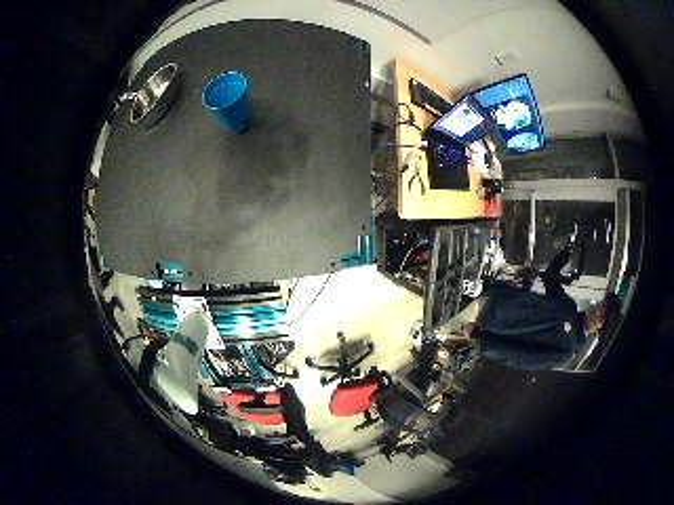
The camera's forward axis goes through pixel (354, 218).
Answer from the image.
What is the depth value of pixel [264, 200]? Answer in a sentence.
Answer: The distance between the lens and pixel [264, 200] is 32.0 centimeters.
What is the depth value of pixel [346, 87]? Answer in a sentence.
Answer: The distance between the lens and pixel [346, 87] is 42.6 centimeters.
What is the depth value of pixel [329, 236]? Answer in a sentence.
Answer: The distance between the lens and pixel [329, 236] is 39.7 centimeters.
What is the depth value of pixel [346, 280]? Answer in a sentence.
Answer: The distance between the lens and pixel [346, 280] is 134.5 centimeters.
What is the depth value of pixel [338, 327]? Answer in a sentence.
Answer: The distance between the lens and pixel [338, 327] is 126.7 centimeters.
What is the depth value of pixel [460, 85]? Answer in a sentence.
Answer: The distance between the lens and pixel [460, 85] is 76.0 centimeters.
